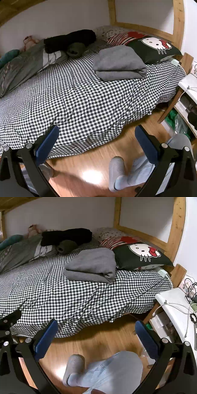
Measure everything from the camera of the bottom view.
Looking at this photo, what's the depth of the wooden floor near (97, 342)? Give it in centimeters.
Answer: approximately 69.3 centimeters
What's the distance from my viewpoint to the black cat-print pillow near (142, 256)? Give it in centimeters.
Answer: approximately 52.0 centimeters
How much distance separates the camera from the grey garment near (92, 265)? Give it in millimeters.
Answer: approximately 448 millimeters
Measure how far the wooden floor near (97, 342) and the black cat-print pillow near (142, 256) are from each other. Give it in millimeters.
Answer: approximately 720 millimeters
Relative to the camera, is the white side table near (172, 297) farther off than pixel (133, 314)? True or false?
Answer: false
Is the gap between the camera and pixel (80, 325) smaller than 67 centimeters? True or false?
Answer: true
